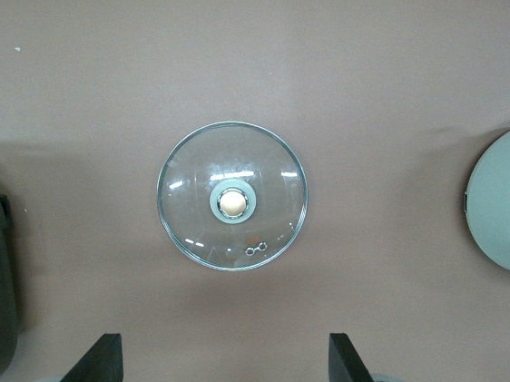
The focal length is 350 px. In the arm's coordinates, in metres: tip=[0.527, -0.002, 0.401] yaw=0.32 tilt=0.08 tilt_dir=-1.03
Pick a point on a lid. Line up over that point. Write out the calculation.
Lid: at (232, 195)
Going straight down, the gripper lands at: (237, 212)
Offset right in the image ≈ -0.006 m
Offset up in the image ≈ 0.024 m
Image right, in the arm's axes = (cos(yaw), sin(yaw)) = (cos(0.32), sin(0.32)) = (0.949, 0.315)
Image up, in the arm's axes = (-sin(yaw), cos(yaw)) = (-0.315, 0.949)
Move = offset right × image right + offset up × image up = -0.006 × (0.949, 0.315) + 0.024 × (-0.315, 0.949) = (-0.013, 0.021) m
New position = tip + move = (0.527, -0.002) + (-0.013, 0.021) = (0.514, 0.019) m
Length of the move = √((-0.013)² + 0.021²) = 0.025 m
Lined up before moving (within 0.02 m)? 0.025 ≥ 0.02, so no
